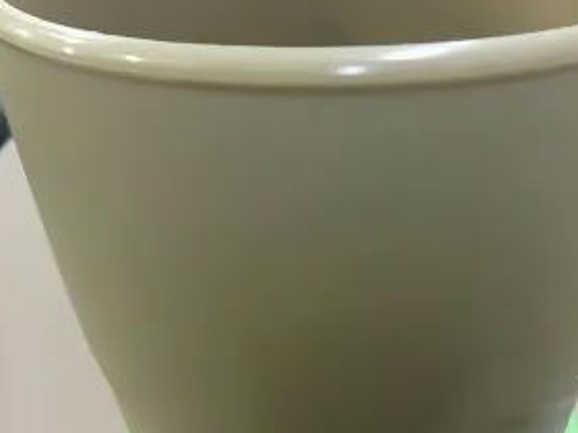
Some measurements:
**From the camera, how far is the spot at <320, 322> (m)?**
0.065 meters.

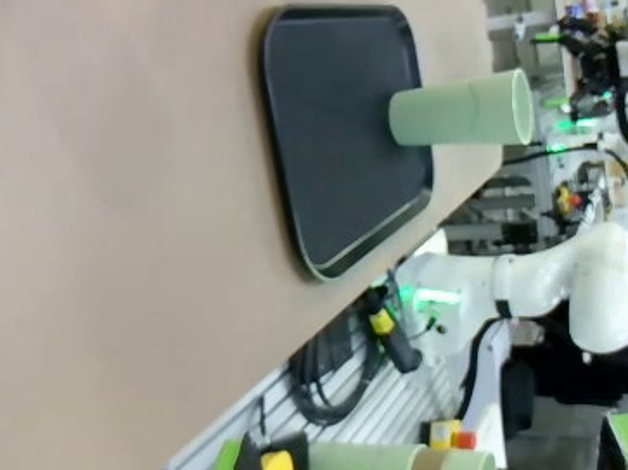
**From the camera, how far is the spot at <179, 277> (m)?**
0.451 meters.

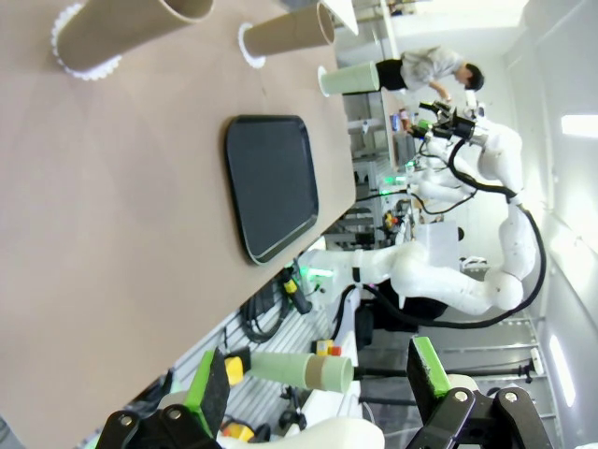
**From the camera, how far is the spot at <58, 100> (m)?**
0.265 meters.

